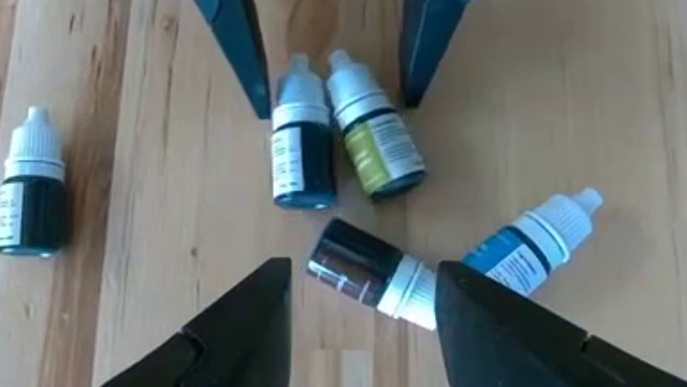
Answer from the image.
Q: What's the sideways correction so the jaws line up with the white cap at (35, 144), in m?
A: Looks like 0.103m to the left.
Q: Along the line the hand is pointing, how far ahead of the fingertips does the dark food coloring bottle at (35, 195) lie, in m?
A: Roughly 0.073m ahead of the tips.
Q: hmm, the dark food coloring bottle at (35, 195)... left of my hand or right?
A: I'd say left.
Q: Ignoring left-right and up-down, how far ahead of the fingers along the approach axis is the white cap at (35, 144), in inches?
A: 3.3in or so.
